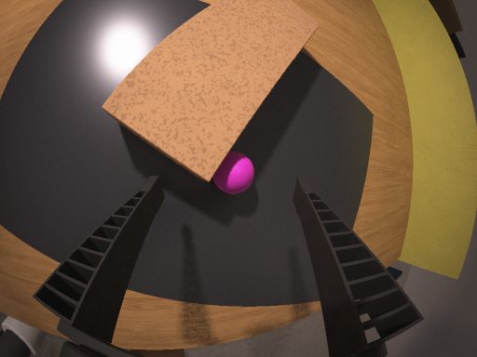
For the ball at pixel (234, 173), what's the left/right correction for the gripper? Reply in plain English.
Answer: Looks like 0.4 cm right.
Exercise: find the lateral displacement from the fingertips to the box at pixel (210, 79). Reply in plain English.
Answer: Roughly 1.5 cm left.
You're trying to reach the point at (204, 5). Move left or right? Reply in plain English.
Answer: I'm going with left.
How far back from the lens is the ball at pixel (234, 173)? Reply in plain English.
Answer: Somewhere near 15.6 cm.
